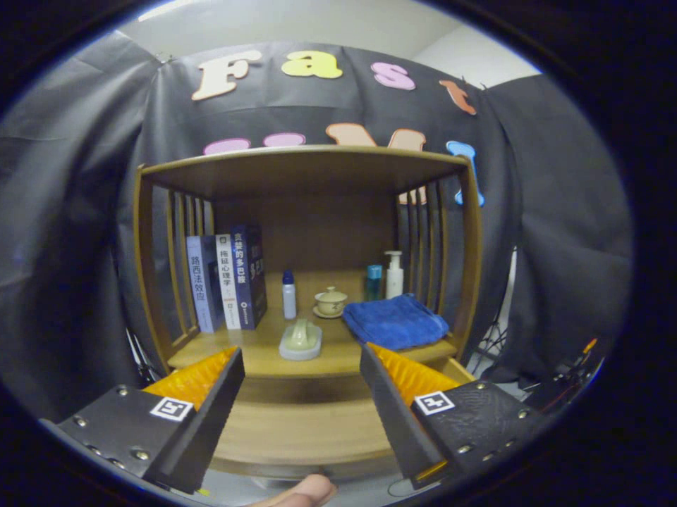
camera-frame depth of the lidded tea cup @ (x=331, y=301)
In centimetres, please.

~53.1 cm

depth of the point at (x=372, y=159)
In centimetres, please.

~33.8 cm

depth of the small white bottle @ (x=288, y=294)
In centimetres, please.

~53.3 cm

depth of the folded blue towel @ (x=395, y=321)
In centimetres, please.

~40.2 cm

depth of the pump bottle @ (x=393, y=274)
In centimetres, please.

~59.5 cm

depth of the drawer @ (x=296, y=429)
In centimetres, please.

~27.0 cm

